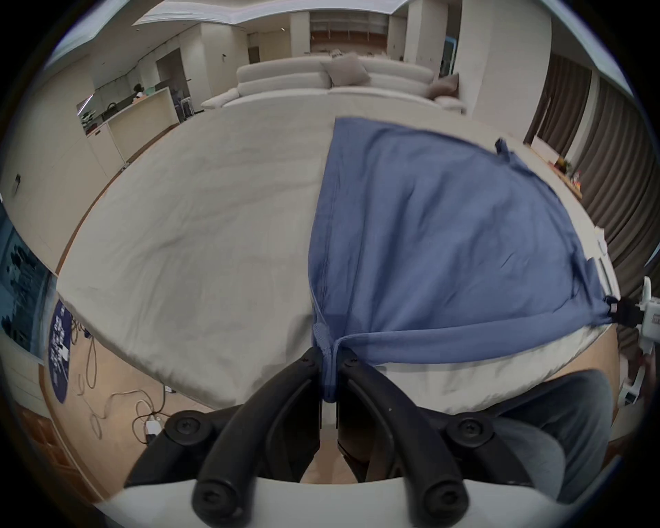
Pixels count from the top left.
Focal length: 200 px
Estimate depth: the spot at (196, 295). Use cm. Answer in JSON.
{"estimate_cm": 16.9}
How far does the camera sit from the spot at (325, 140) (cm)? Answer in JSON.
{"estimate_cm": 31.8}
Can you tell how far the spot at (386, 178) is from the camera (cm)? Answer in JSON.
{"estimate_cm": 24.6}
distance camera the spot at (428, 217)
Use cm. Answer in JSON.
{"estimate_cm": 21.8}
